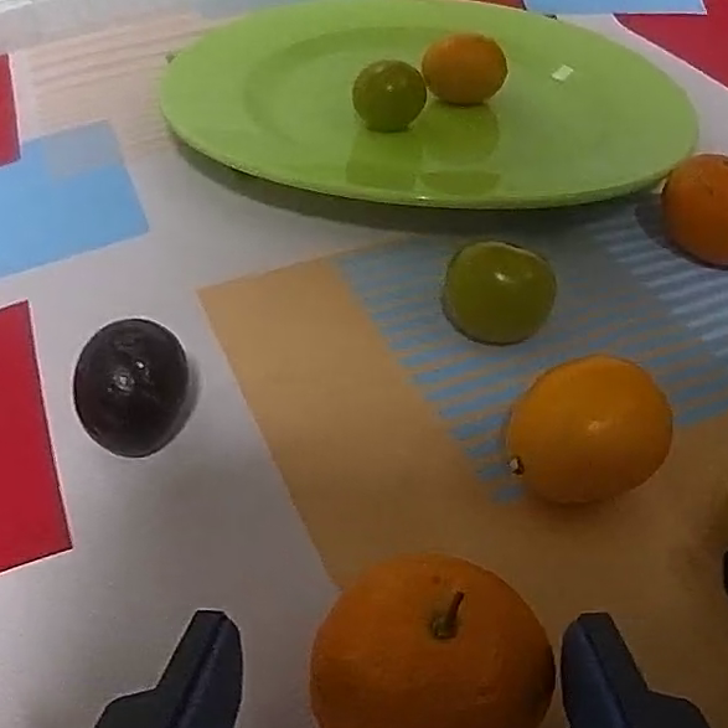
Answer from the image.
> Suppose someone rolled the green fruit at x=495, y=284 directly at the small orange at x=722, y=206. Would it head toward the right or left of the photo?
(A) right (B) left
A
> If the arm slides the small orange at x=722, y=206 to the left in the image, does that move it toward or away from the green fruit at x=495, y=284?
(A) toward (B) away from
A
